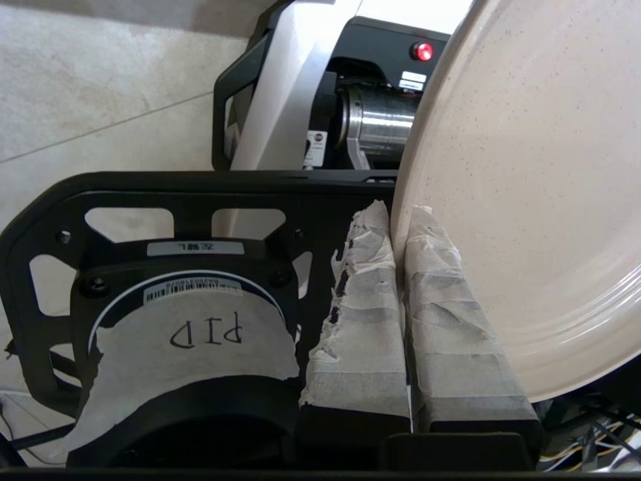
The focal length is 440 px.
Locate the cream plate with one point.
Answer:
(591,174)

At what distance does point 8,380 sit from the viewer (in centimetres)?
110.1

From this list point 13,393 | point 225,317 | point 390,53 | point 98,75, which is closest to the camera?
point 225,317

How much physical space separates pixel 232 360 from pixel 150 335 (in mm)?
36

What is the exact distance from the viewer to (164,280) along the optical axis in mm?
203

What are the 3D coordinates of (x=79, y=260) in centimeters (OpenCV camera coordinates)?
(-11.0, 1.0, 20.9)

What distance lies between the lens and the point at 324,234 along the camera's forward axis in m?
0.235

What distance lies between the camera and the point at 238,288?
20.7cm

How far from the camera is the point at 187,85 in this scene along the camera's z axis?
2.732 ft

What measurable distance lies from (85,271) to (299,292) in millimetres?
101

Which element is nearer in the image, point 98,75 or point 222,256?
point 222,256

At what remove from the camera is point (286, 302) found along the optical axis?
22.8 cm

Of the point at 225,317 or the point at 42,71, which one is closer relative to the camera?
the point at 225,317

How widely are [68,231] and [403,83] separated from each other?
0.590m

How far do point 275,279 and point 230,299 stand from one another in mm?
31

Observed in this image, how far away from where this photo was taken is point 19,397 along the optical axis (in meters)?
1.106

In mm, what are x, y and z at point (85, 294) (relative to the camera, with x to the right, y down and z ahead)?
(-106, 25, 205)

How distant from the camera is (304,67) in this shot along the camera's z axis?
0.620 meters
